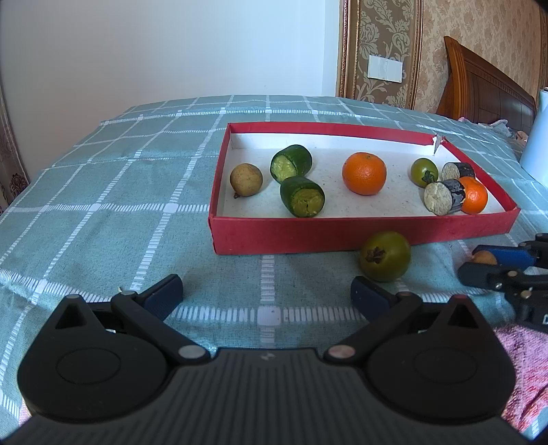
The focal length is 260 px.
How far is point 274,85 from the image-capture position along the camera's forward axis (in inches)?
31.25

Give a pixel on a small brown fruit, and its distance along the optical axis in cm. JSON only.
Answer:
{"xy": [484, 257], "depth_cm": 13.6}

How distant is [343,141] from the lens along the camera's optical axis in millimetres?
308

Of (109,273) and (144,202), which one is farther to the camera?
(144,202)

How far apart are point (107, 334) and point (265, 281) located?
10.8cm

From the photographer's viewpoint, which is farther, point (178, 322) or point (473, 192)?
point (473, 192)

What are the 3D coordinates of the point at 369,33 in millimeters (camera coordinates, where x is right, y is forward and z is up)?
(356, 661, 632)

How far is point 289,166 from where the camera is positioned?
0.736ft

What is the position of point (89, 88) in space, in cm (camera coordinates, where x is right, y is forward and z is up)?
(-57.9, 60.6, 41.8)

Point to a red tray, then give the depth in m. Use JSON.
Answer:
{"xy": [343, 236], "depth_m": 0.161}

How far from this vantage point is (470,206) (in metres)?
0.20

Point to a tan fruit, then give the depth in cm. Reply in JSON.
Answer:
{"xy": [246, 180], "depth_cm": 20.9}

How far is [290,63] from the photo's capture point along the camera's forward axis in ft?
2.49

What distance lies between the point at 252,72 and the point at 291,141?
592 millimetres

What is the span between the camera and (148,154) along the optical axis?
1.009 feet

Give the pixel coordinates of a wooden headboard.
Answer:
[480,86]

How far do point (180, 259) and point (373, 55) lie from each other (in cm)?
92.2

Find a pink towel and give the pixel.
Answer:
(524,356)

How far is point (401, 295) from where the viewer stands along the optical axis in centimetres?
9.1

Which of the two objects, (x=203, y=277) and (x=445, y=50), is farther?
(x=445, y=50)

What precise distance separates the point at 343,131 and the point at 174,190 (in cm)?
21.6

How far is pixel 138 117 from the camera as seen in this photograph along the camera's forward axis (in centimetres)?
45.8

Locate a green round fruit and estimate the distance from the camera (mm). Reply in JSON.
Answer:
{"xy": [424, 171], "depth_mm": 234}
